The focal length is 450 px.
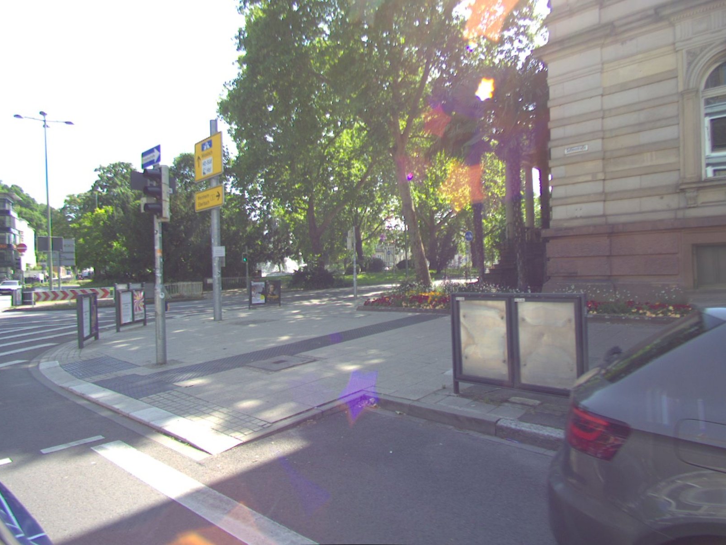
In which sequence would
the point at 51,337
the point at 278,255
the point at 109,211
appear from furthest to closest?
the point at 109,211
the point at 278,255
the point at 51,337

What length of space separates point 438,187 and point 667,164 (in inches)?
784

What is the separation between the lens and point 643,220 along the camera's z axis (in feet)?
34.3

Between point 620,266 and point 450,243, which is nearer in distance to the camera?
point 620,266

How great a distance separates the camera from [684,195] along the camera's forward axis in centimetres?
999

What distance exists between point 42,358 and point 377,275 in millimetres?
43246

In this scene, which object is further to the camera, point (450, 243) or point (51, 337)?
point (450, 243)

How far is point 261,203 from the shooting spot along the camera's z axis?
39.2 metres

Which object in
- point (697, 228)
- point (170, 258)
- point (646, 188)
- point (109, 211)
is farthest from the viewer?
point (109, 211)

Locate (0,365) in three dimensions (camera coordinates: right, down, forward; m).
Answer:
(-6.66, 1.66, 8.26)

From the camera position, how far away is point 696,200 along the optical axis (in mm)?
9787

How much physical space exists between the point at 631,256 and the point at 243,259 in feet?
79.8

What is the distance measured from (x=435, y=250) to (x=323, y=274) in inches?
729

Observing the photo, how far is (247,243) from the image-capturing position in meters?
40.9

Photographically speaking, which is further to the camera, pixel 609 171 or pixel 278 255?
pixel 278 255

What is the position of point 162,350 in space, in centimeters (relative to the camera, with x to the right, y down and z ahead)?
(-405, 153, 910)

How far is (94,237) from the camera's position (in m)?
55.9

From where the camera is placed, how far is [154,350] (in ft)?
29.7

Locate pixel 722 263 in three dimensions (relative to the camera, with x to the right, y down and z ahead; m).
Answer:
(7.68, -0.18, 9.77)

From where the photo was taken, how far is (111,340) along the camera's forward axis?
1105 centimetres

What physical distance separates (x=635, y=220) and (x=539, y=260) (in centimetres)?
653

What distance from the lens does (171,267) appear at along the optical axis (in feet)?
117

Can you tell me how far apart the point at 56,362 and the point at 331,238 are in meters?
46.4
